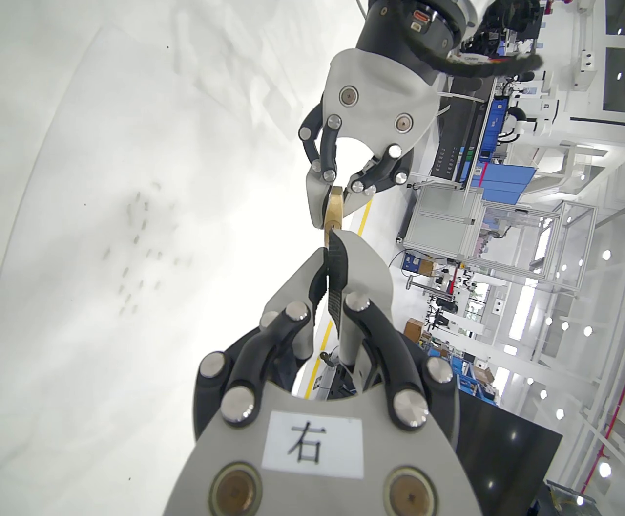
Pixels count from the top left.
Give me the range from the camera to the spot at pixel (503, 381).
469.1 centimeters
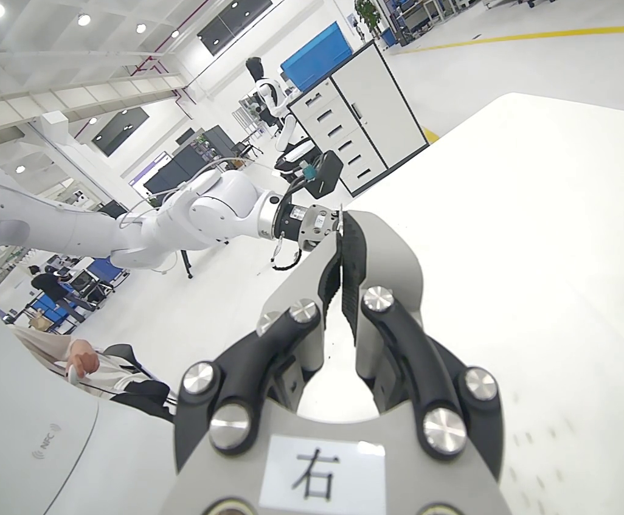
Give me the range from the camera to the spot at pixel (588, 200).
29.4 centimeters
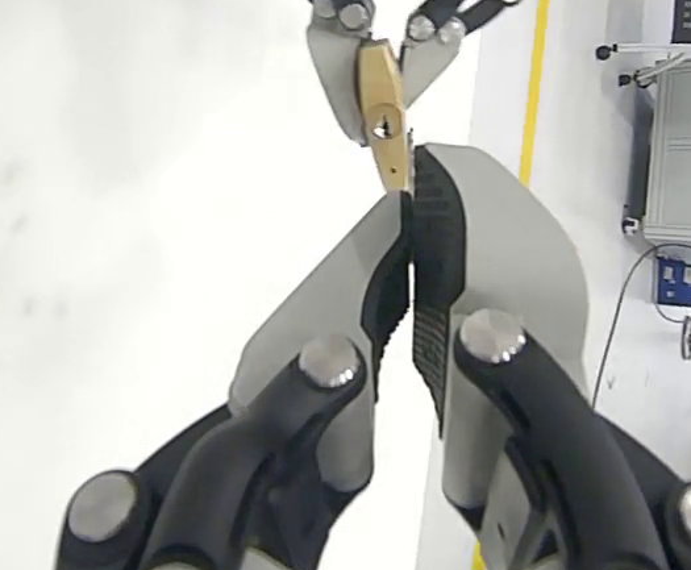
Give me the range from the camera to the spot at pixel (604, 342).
292.2 centimeters
